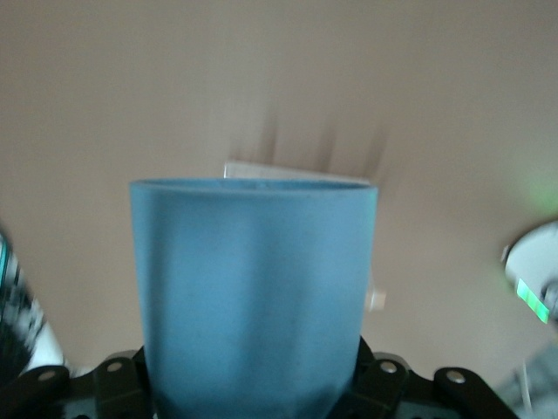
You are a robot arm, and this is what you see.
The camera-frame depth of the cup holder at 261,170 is 0.52 metres.
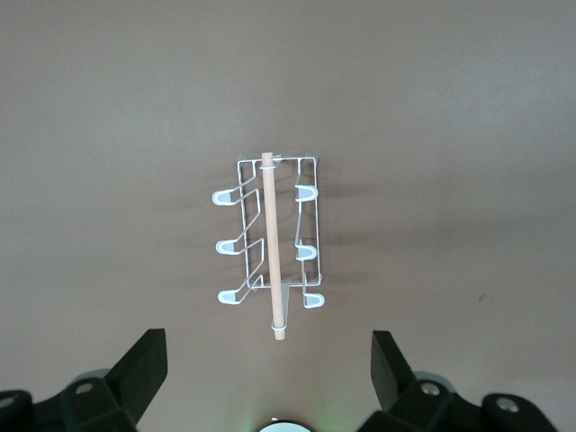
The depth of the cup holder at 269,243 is 0.44 metres.
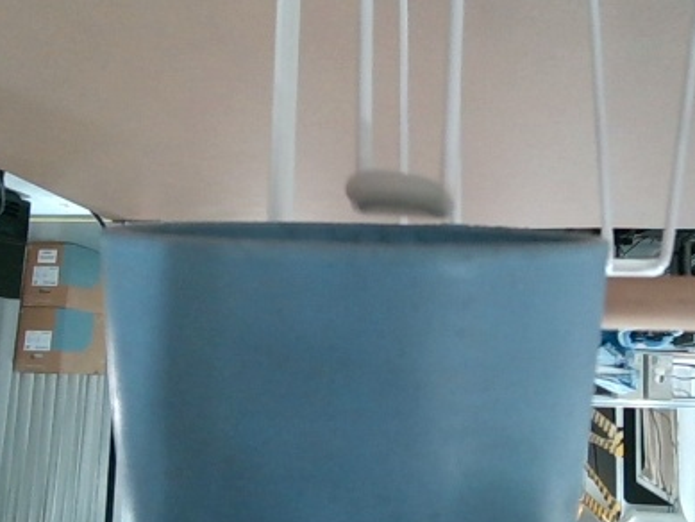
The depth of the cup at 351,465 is 0.08 metres.
